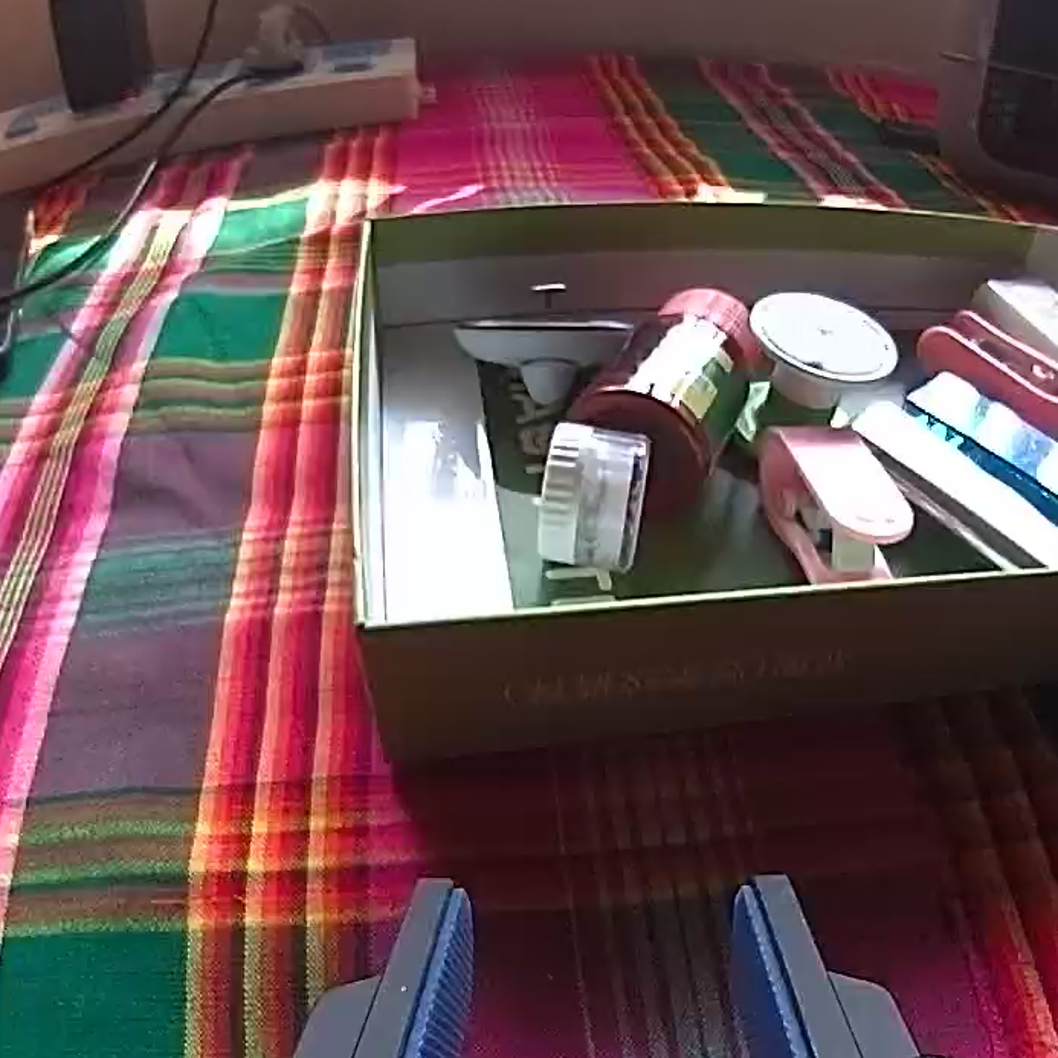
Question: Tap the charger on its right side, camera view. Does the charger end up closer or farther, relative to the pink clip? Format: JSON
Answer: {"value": "farther"}

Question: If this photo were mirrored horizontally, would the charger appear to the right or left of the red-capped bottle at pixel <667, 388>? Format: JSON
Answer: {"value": "right"}

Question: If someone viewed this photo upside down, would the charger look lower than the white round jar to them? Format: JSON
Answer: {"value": "yes"}

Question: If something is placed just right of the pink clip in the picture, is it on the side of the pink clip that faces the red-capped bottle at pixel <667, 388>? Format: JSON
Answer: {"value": "no"}

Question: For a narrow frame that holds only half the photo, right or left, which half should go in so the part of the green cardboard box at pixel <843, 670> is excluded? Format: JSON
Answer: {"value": "left"}

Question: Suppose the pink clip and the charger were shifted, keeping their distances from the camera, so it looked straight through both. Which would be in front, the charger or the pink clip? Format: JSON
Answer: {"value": "the pink clip"}

